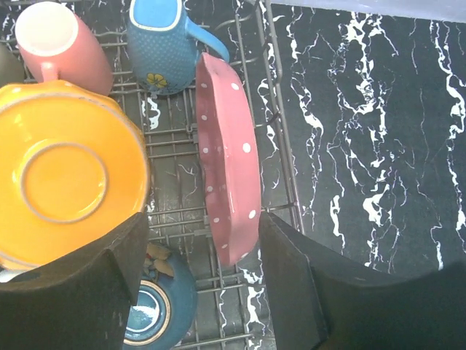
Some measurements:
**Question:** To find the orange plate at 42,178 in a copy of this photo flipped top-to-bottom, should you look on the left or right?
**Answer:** Left.

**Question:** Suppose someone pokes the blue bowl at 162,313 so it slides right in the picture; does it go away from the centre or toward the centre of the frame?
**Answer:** Toward the centre.

